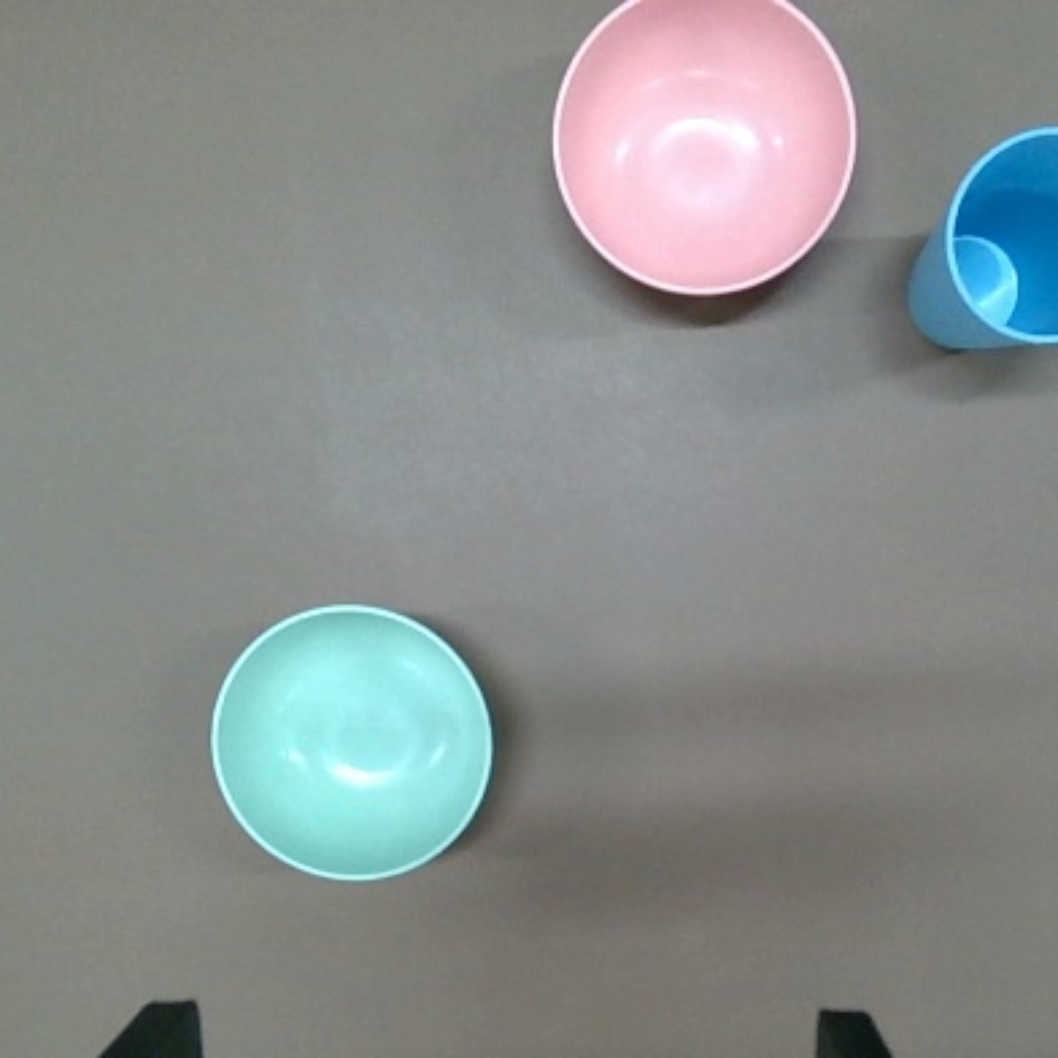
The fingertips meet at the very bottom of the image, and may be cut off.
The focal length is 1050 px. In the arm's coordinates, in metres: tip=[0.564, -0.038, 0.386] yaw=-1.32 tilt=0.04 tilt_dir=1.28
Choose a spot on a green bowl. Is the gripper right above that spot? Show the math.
Green bowl: at (349, 740)
Spot straight below the gripper: (582, 692)
Offset right in the picture: about -0.124 m
Offset up in the picture: about -0.024 m
Picture right, in the arm's axes = (cos(yaw), sin(yaw)) = (cos(-1.32), sin(-1.32)) = (0.248, -0.969)
Picture up, in the arm's axes = (-sin(yaw), cos(yaw)) = (0.969, 0.248)
Move = offset right * picture right + offset up * picture up = -0.124 * (0.248, -0.969) + (-0.024) * (0.969, 0.248) = (-0.054, 0.114) m
New position = tip + move = (0.564, -0.038) + (-0.054, 0.114) = (0.510, 0.076) m
Distance to move = sqrt((-0.054)^2 + 0.114^2) = 0.126 m
Lined up (within 0.02 m)? 0.126 >= 0.02, so no
